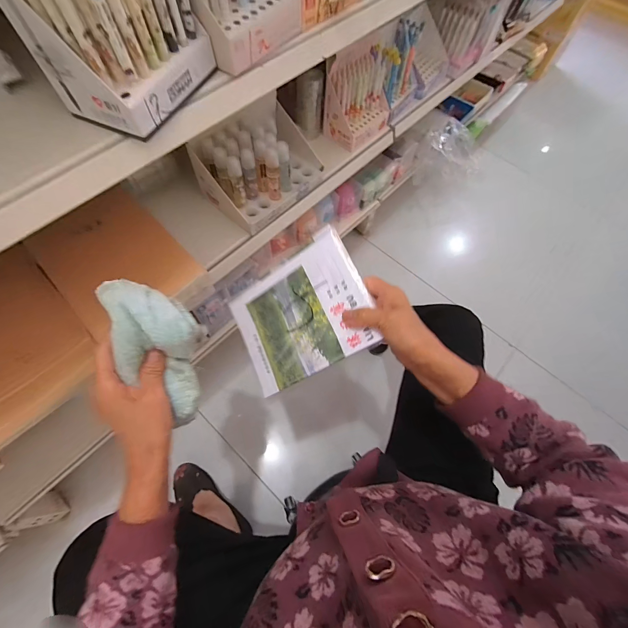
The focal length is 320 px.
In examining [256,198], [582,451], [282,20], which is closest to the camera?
[582,451]

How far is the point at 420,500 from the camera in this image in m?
0.329

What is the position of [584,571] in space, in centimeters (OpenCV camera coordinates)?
(15.8, 15.0, 18.4)

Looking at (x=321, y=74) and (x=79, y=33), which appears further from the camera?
(x=321, y=74)

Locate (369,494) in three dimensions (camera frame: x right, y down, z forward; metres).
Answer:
(0.059, 0.194, 0.341)

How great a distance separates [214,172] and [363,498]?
59.7 centimetres

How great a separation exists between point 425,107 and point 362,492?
968 millimetres

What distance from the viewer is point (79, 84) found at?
1.009ft

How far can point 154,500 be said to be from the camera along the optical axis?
12.36 inches

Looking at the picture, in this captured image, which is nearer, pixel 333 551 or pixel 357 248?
pixel 333 551

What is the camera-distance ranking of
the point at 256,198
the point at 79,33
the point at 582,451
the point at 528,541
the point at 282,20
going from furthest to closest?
the point at 256,198 > the point at 282,20 > the point at 582,451 > the point at 79,33 > the point at 528,541

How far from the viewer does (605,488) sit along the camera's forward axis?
0.271 metres

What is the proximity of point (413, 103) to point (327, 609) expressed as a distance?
3.309ft

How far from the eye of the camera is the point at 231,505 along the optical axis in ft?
2.397

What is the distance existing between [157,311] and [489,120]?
145.8 cm

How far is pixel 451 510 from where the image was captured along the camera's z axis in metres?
0.296

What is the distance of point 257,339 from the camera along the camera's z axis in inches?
17.51

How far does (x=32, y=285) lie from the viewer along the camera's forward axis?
0.526 meters

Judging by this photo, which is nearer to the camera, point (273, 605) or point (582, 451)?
point (273, 605)

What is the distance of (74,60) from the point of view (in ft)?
0.937

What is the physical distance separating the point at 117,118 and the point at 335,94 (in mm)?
526

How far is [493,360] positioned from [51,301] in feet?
3.618

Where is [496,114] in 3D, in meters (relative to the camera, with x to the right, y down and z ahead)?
(0.731, -0.800, 1.268)
